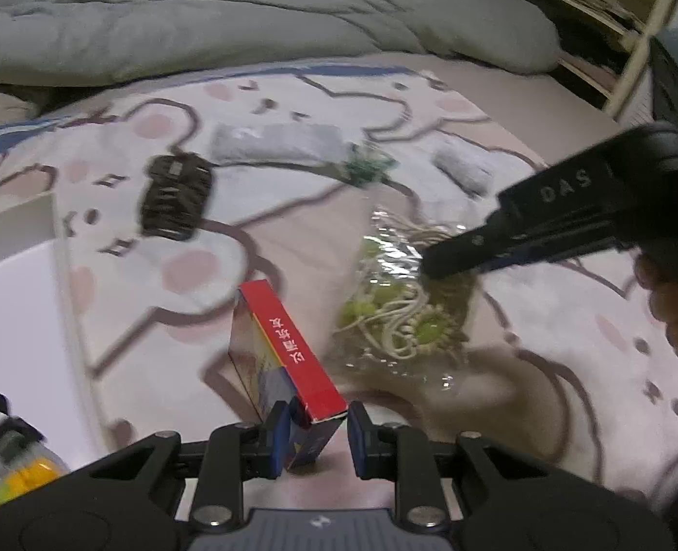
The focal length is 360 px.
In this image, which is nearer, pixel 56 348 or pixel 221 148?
pixel 56 348

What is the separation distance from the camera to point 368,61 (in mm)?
669

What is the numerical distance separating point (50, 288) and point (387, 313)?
262 mm

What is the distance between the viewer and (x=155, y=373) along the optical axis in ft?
0.665

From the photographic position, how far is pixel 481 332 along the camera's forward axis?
0.898 feet

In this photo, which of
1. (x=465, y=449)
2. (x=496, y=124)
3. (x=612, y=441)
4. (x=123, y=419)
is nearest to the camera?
(x=465, y=449)

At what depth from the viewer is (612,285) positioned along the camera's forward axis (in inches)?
13.99

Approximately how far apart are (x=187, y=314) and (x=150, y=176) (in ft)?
0.423

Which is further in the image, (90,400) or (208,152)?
(208,152)

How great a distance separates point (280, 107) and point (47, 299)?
354mm

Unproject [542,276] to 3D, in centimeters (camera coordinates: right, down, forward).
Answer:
(21.2, -0.5, 33.6)

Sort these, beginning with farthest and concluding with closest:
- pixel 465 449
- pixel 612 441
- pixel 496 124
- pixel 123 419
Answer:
pixel 496 124, pixel 612 441, pixel 123 419, pixel 465 449

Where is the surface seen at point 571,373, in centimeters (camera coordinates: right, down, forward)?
(20.8, 7.9, 26.4)

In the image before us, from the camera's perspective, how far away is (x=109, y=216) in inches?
11.36

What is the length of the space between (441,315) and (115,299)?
0.740 feet

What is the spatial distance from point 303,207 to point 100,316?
0.641 ft

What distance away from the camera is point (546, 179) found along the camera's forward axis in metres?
0.120

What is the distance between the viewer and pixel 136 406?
7.35 inches

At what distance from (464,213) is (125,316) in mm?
332

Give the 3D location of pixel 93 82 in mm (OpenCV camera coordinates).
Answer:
(-405, -351, 450)

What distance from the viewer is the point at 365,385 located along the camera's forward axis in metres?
0.223

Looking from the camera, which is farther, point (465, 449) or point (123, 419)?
point (123, 419)

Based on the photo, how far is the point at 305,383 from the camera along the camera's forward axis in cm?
14.2
